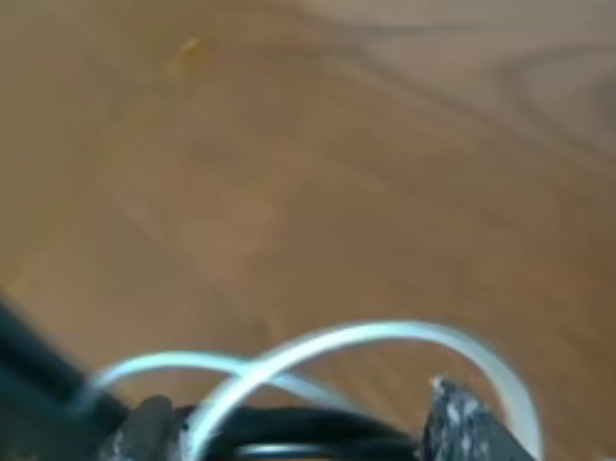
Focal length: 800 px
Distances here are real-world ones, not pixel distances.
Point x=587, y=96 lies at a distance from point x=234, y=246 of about 31 centimetres.
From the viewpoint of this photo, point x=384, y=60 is 68 centimetres away.
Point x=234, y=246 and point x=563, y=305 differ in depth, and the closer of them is point x=563, y=305.
